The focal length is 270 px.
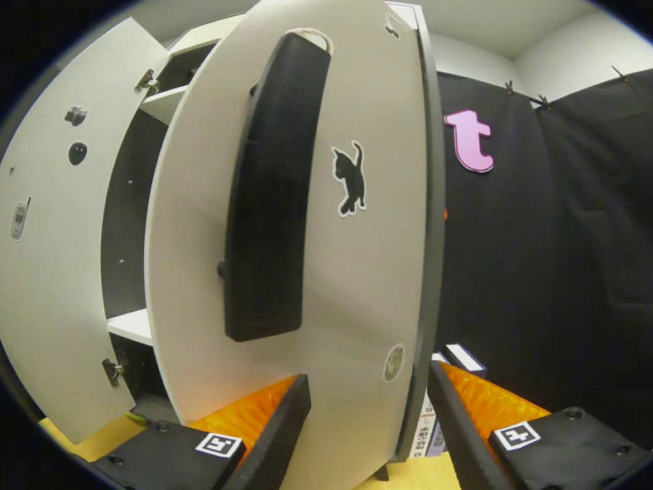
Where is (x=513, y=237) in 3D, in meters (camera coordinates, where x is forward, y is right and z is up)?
(0.712, 0.617, 0.036)

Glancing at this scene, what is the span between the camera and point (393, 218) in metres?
0.22

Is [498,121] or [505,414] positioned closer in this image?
[505,414]

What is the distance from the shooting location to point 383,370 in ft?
0.71

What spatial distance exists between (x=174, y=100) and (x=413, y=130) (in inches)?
17.47

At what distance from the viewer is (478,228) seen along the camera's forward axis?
0.73 m

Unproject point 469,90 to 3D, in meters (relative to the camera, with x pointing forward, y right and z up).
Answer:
(0.782, 0.554, 0.743)

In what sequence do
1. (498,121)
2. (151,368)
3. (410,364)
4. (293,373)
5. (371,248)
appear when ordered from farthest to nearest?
1. (498,121)
2. (151,368)
3. (410,364)
4. (371,248)
5. (293,373)

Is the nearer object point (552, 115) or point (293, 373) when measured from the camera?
point (293, 373)

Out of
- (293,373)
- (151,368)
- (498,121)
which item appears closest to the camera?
(293,373)

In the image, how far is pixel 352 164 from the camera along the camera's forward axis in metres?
0.18

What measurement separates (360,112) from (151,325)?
206 millimetres

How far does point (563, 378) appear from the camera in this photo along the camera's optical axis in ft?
1.71

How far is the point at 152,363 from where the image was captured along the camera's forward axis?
42.7 centimetres

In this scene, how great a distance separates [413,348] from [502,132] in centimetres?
97.8

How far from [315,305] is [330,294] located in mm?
15

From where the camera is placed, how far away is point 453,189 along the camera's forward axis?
745 millimetres

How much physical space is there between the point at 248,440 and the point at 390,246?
18.8 cm

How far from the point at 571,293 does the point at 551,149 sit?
67.4 cm

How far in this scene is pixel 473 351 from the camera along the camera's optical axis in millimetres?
690

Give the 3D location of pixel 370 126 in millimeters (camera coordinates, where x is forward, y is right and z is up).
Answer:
(191, 32, 110)

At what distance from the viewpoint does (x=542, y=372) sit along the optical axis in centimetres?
62.0

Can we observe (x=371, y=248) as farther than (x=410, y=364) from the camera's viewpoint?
No
